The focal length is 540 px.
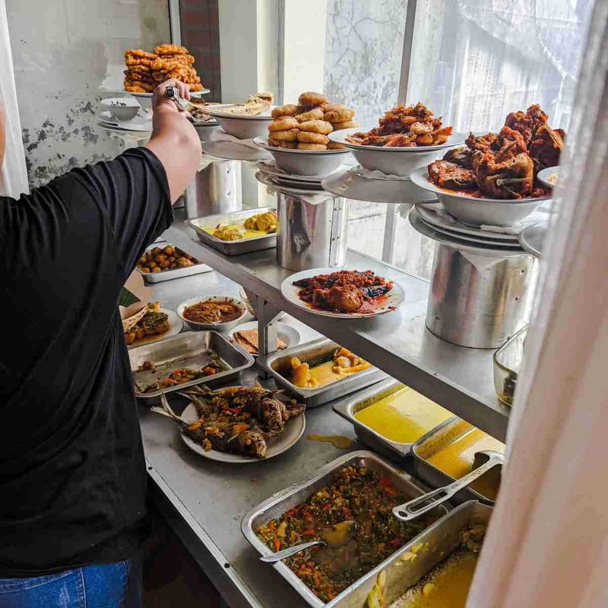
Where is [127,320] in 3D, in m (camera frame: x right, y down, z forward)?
(-0.70, 0.07, 2.14)

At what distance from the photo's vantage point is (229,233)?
1.72 m

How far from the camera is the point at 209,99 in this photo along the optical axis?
294cm

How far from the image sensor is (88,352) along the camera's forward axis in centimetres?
99

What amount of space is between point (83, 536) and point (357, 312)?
0.76 meters

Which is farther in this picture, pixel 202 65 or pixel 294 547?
pixel 202 65

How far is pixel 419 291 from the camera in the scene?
4.66ft

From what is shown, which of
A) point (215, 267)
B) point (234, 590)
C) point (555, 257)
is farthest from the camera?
point (215, 267)

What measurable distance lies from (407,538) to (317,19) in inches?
84.7

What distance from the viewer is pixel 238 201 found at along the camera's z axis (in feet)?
7.52

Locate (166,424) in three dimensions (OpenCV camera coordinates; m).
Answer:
(-0.44, 0.39, 1.72)

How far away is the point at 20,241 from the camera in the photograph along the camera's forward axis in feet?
2.68

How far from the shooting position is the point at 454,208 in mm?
1023

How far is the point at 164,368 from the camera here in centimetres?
205

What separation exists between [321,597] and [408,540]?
257 millimetres

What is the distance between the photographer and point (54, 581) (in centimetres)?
114

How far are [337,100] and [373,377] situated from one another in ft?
4.46

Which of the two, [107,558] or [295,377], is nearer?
[107,558]

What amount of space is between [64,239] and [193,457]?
36.3 inches

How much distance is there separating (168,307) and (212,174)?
2.12ft

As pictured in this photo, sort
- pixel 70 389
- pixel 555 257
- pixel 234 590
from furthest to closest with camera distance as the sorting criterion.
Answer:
1. pixel 234 590
2. pixel 70 389
3. pixel 555 257

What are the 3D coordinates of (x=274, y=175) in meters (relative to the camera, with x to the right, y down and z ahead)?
(-0.08, -0.35, 1.47)

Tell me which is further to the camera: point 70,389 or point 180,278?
point 180,278
